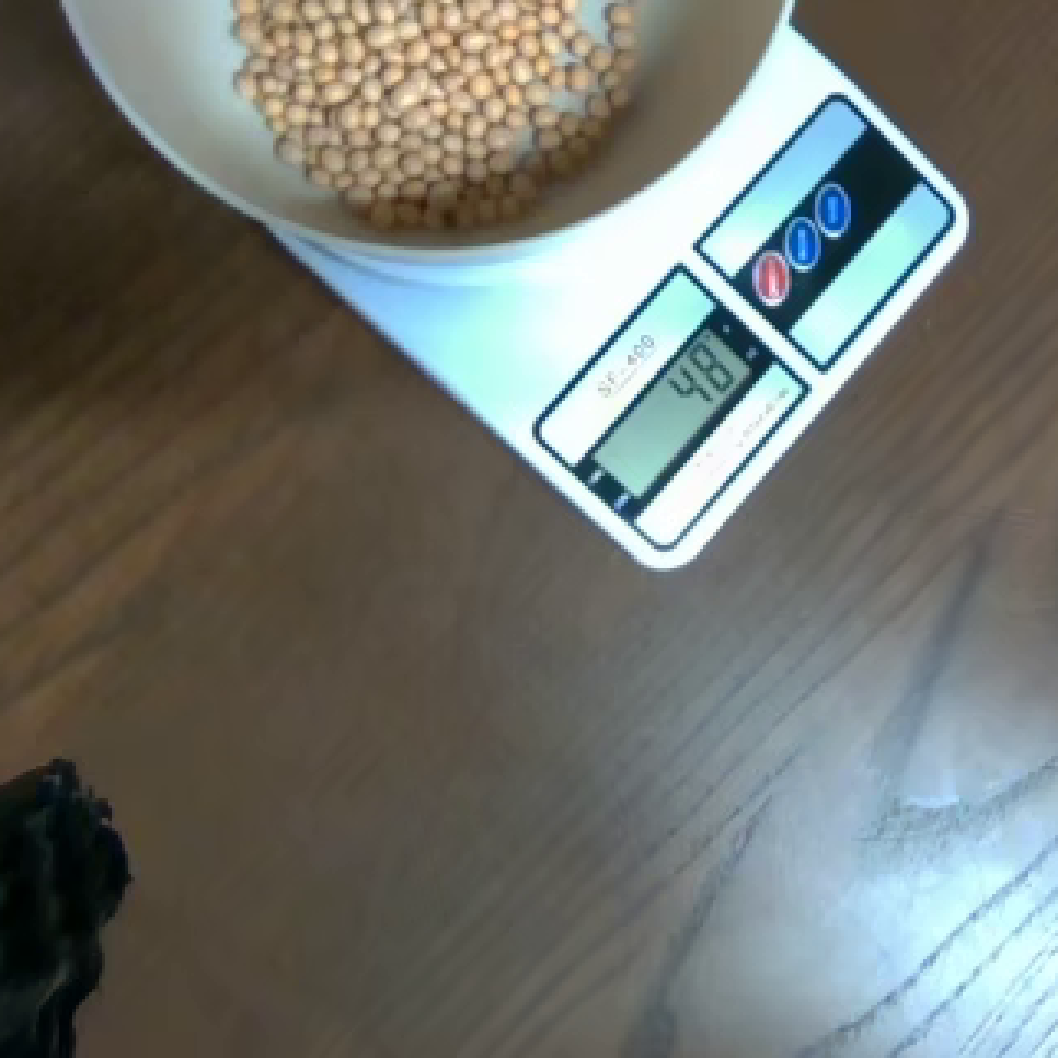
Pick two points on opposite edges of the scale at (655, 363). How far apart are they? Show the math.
True size ≈ 15.0 cm
Edges: (474, 411), (805, 41)
Size in pixels = sqrt((805 - 474)^2 + (411 - 41)^2) = 496 px
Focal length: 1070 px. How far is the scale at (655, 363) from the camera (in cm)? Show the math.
Depth = focal length * true size / size in pixels = 1070 * 15.0 / 496 = 32.4 cm
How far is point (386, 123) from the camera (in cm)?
28.3
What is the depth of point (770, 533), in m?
0.334
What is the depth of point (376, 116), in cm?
28.2
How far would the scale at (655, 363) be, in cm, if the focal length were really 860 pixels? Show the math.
Depth = focal length * true size / size in pixels = 860 * 15.0 / 496 = 26.0 cm
